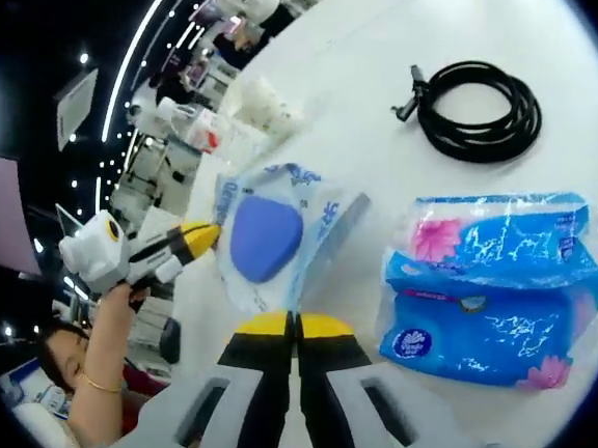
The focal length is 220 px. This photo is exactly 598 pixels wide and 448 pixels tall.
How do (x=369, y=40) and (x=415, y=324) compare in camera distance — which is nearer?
(x=415, y=324)

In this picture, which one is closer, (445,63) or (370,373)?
(370,373)

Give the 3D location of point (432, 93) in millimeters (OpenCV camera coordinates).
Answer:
(111, -105, 133)

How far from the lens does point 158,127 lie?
269.2 cm

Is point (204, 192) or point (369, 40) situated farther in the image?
point (204, 192)

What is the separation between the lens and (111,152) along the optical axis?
3.105 meters

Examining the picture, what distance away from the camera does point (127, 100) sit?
9.326ft

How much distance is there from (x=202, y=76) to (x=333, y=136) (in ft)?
11.479

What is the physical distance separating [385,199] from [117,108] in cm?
504.3

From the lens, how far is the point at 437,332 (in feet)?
0.302

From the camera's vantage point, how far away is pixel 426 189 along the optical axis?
133mm

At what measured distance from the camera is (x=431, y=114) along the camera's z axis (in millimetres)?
126

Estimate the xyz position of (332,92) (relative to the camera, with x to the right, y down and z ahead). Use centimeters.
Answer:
(4.5, -16.9, 24.6)

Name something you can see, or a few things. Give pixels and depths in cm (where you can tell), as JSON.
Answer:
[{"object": "coiled black cable", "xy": [481, 112]}, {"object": "bag", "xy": [264, 236], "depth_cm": 17.8}, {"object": "blue tissue pack", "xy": [485, 294]}]

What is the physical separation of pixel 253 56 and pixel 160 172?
3.262 metres

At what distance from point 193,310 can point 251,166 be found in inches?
10.33

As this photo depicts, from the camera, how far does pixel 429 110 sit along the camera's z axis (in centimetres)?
12.7

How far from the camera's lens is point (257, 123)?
0.261 metres
